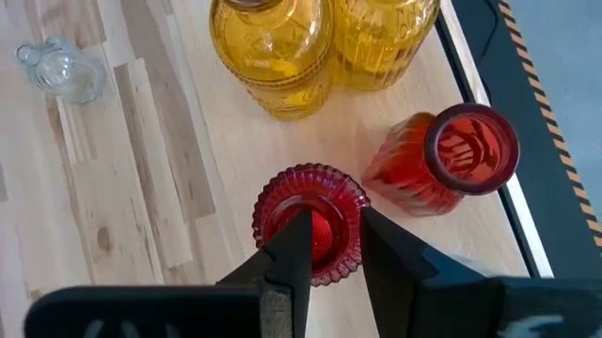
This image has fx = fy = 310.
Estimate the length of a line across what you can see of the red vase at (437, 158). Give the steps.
True size ≈ 5.0 cm
Edge pixels: (417, 114), (458, 201)
Size in pixels = √((458 - 417)² + (201 - 114)²) = 96 px
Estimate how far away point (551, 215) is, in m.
1.116
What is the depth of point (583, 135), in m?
1.148
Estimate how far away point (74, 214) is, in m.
0.398
